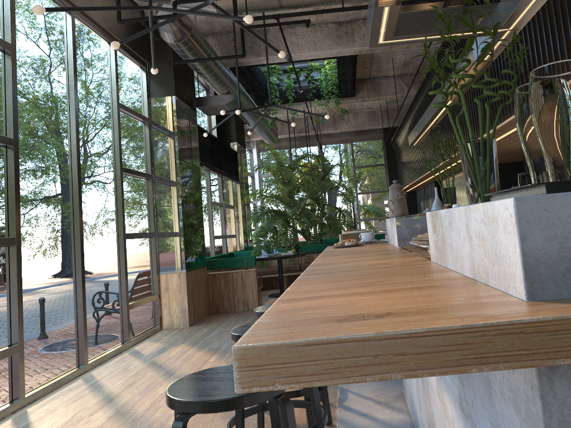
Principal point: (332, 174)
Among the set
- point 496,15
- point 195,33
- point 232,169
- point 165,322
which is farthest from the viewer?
point 232,169

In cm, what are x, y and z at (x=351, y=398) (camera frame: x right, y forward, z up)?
(11, 299, -135)

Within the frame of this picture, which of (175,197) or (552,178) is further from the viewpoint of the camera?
(175,197)

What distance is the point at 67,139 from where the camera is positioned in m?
5.02

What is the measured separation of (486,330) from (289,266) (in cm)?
983

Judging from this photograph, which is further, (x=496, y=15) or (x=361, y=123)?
(x=361, y=123)

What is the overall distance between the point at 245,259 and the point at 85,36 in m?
3.99

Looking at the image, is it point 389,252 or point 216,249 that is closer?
point 389,252

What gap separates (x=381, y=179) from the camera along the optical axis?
15208 millimetres

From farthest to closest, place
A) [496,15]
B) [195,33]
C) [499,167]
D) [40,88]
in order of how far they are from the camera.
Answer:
[499,167] → [195,33] → [40,88] → [496,15]

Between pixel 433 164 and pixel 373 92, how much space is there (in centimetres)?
289

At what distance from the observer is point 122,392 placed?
4.06 meters

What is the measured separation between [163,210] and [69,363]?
2.63 meters

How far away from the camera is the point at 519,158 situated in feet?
27.2

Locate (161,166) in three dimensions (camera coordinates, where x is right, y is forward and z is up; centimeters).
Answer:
(-244, 705, 11)

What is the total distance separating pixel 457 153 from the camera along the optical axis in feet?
22.7

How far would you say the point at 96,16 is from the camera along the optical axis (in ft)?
18.6

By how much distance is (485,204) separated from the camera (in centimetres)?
87

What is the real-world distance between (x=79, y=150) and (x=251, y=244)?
22.6ft

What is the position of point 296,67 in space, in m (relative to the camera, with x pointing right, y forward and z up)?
(-0.84, 11.38, 2.47)

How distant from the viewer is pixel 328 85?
10296 mm

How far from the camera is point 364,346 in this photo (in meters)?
0.60

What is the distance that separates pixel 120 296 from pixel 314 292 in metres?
5.52
